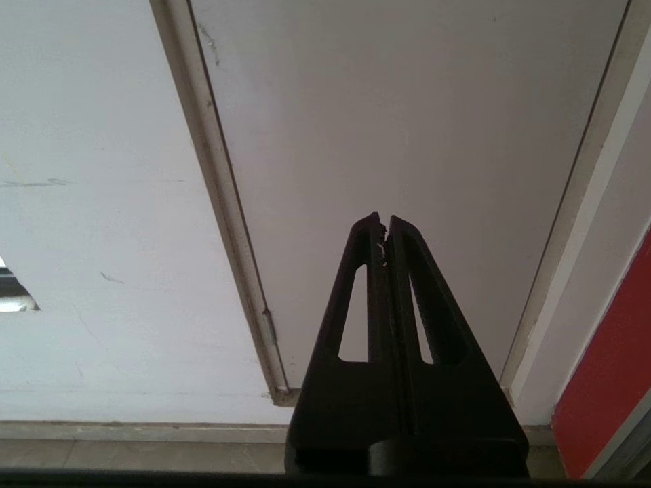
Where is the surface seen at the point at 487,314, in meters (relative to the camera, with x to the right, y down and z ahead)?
(0.463, 0.201, 1.223)

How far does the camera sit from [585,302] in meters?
1.113

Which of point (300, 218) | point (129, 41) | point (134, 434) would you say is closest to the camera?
point (129, 41)

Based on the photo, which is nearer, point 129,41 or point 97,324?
point 129,41

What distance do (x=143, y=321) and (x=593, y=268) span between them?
1.196m

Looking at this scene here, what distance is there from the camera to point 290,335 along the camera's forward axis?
1.325 meters

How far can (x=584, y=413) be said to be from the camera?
126.1 cm

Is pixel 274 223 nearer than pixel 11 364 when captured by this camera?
Yes

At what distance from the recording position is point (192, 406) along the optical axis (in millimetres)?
1559

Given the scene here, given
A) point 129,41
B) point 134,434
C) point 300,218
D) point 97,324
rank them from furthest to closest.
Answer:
point 134,434 → point 97,324 → point 300,218 → point 129,41

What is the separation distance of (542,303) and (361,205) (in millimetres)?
617

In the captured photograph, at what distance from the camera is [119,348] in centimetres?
136.0

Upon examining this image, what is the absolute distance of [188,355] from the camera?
1348 mm

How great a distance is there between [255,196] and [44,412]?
1376 mm

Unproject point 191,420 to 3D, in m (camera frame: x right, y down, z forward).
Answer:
(-0.490, 0.652, 1.632)

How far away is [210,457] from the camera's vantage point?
162.7 centimetres

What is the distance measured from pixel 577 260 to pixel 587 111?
1.210ft

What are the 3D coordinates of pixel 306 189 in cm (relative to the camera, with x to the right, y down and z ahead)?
(-4.0, -11.9, 96.6)

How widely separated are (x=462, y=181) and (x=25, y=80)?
874 millimetres

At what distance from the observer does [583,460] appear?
4.077 feet

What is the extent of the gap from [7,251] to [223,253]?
22.67 inches

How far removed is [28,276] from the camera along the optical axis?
47.16 inches

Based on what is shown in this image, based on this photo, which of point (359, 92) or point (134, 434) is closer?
point (359, 92)
